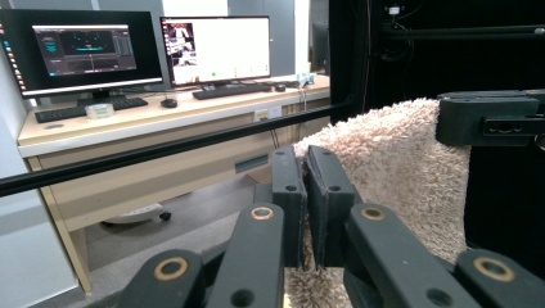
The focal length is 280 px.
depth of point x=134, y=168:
1.171 m.
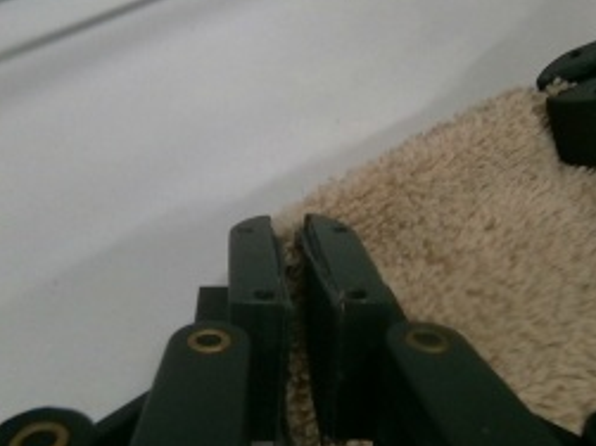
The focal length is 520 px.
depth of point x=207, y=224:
0.126 m.
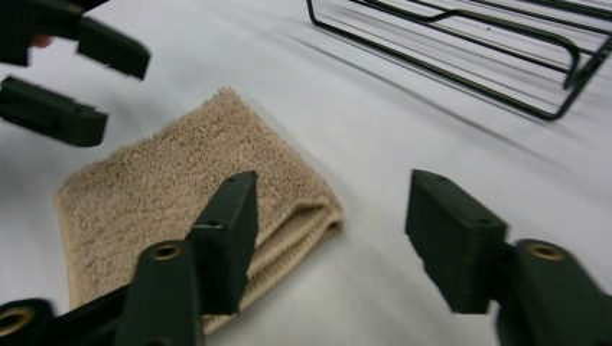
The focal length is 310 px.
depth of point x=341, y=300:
0.142 m.
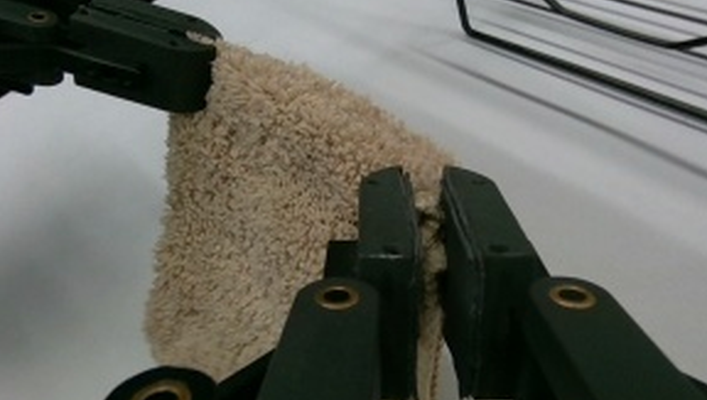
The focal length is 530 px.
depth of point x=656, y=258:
0.187 m.
